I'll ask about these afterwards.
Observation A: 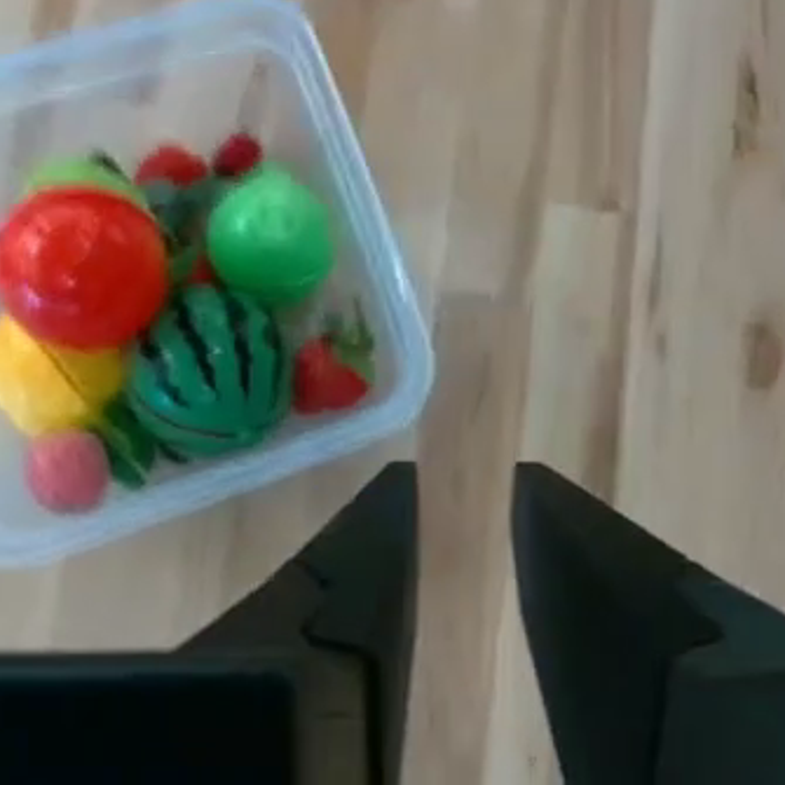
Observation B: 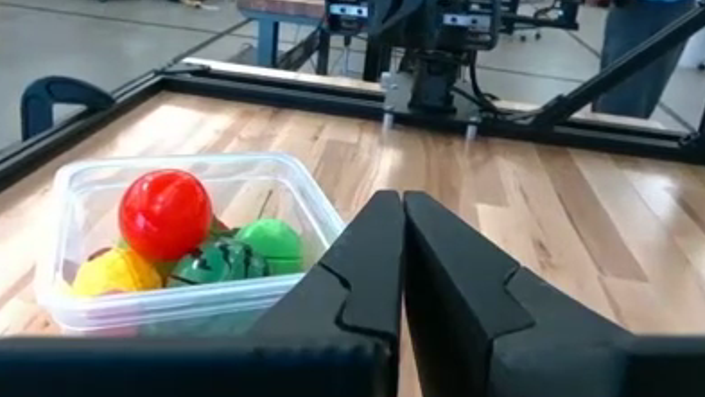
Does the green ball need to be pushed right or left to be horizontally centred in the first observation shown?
Right
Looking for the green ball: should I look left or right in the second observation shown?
Left
